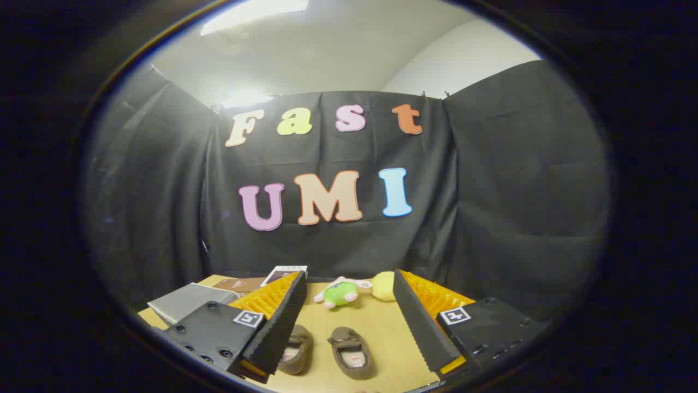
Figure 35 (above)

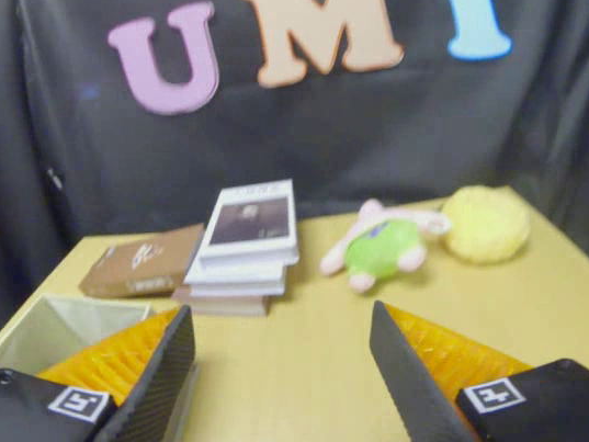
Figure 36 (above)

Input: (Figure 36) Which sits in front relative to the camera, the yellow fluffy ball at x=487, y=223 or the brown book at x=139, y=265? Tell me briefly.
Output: The yellow fluffy ball is closest.
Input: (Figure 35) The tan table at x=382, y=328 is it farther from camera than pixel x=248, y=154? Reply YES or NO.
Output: NO
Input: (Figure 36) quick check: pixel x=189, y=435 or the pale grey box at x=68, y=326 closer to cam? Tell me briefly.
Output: Pixel x=189, y=435, by the look of it.
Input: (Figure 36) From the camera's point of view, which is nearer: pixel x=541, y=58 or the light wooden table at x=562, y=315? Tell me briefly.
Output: It's the light wooden table at x=562, y=315.
